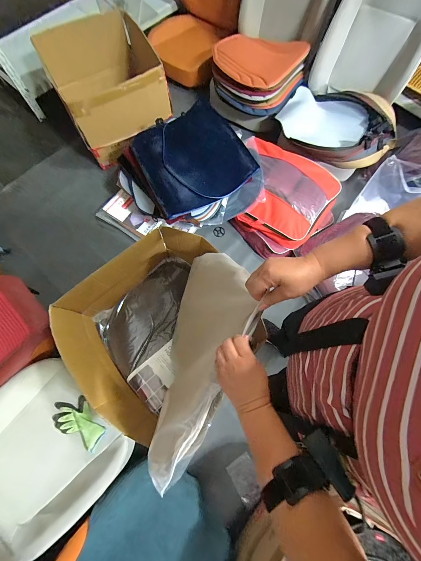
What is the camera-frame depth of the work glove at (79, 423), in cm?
83.4
